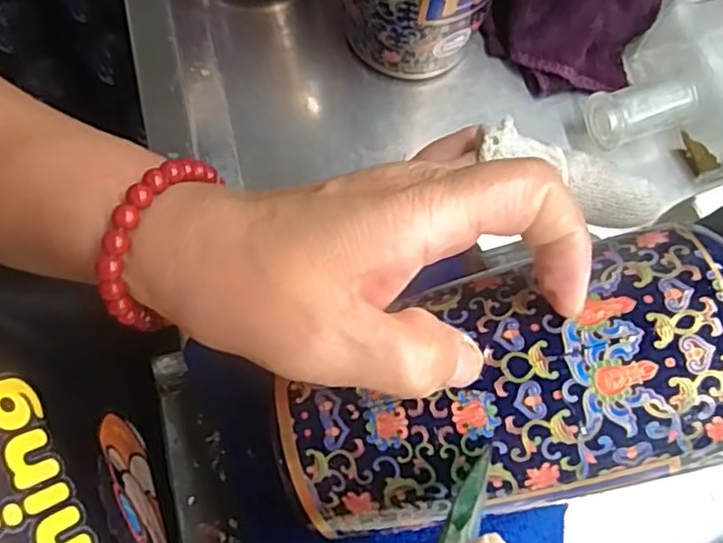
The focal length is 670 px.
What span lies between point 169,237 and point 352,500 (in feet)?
0.337

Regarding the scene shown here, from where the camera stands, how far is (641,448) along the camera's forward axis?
0.203 meters

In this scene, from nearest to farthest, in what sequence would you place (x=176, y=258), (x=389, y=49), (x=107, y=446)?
(x=176, y=258), (x=107, y=446), (x=389, y=49)

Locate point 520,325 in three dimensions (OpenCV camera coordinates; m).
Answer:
(0.050, 0.017, 0.210)

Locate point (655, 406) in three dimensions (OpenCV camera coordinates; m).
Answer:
(0.088, 0.040, 0.197)

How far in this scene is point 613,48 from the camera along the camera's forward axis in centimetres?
37.8

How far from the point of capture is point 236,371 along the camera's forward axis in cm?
31.2

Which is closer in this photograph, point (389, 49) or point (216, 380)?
point (216, 380)

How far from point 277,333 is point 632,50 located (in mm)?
314

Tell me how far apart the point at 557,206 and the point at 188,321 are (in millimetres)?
110

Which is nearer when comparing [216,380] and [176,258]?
[176,258]

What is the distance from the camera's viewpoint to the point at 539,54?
37.0cm

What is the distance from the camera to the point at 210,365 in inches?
12.28

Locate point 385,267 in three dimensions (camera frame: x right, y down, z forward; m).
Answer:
(0.007, -0.001, 0.184)

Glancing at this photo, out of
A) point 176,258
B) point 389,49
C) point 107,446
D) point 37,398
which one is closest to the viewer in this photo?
point 176,258

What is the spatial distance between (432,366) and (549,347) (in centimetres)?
4.5

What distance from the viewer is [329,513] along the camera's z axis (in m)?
0.224

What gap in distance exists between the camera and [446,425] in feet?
0.682

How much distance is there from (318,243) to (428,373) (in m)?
0.046

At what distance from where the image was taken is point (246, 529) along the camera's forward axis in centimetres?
29.4

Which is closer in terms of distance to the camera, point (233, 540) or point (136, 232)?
point (136, 232)

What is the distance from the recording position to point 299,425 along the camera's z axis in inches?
8.73

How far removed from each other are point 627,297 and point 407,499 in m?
0.094
